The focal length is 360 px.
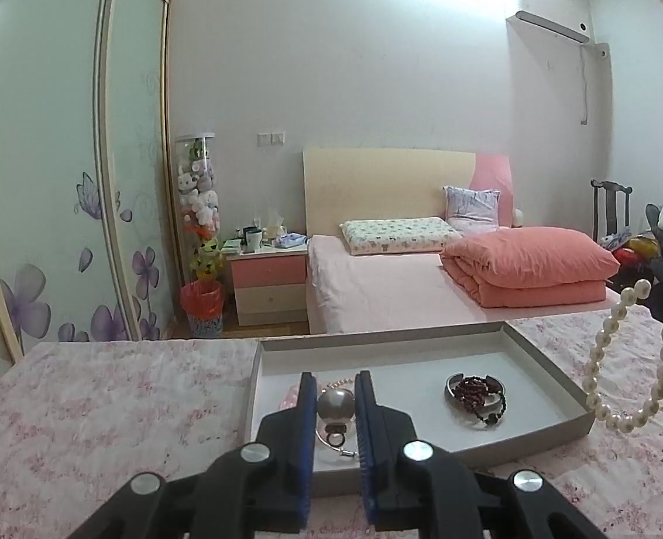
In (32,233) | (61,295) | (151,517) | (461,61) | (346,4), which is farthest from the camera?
(461,61)

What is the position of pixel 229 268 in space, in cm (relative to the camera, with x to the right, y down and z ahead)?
(-62.1, -1.2, 213.9)

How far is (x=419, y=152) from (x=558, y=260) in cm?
130.0

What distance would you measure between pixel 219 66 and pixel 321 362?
2.235m

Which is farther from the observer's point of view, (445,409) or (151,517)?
(445,409)

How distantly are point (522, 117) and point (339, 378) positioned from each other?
2.706 metres

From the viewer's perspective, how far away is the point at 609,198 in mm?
2056

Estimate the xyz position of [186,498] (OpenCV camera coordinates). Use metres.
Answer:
(-0.031, 0.047, 0.060)

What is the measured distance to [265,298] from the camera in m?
2.080

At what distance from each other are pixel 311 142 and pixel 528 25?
204.9 cm

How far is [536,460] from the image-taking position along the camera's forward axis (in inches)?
9.67

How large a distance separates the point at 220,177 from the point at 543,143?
7.919ft

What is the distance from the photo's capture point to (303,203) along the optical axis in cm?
230.7

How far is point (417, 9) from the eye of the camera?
198.9 cm

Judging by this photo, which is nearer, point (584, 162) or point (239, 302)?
point (239, 302)

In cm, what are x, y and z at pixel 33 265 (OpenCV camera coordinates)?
(-92.8, -3.2, 83.4)

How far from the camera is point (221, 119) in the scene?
6.846 ft

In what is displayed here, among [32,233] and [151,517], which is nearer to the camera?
[151,517]

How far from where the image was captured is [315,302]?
1625 millimetres

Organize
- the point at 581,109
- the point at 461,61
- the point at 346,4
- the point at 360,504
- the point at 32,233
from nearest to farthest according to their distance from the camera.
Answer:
the point at 360,504, the point at 32,233, the point at 346,4, the point at 461,61, the point at 581,109

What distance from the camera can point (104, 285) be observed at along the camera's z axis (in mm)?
1311

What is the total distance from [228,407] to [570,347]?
456mm

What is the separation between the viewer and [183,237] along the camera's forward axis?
216.0 centimetres
